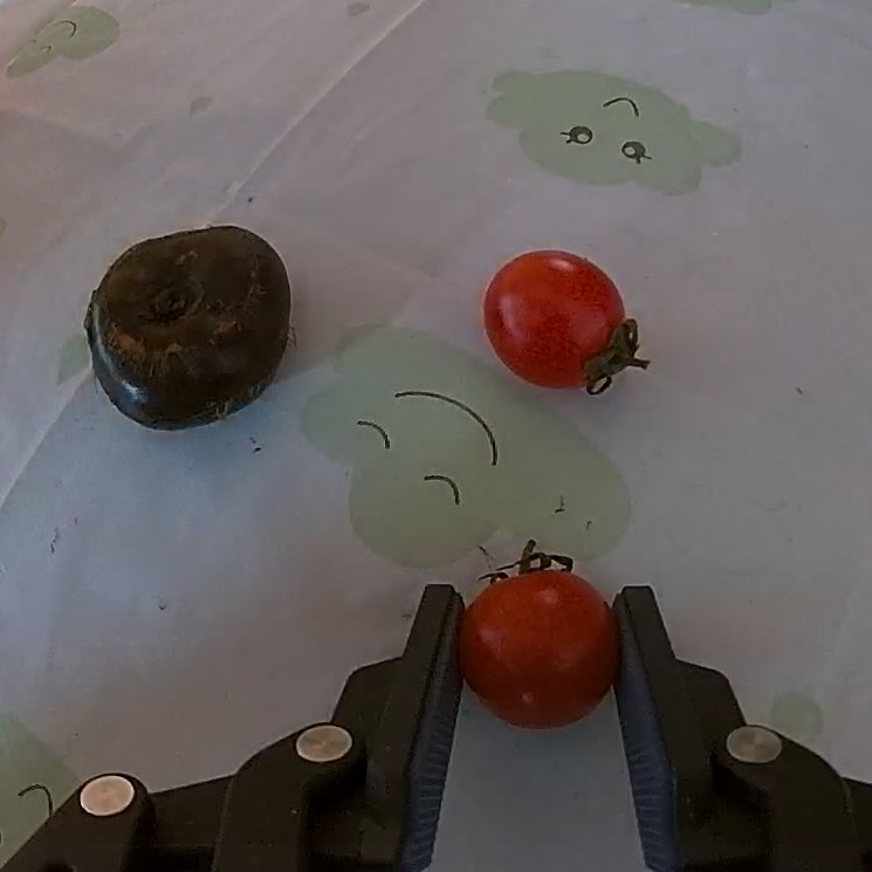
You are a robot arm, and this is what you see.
in the image, relative to the small red tomato near (x=554, y=309), is the dark round fruit near (x=190, y=314) left or right? -> left
Based on the image, is the small red tomato near (x=554, y=309) more than 2in across? True or false? -> false
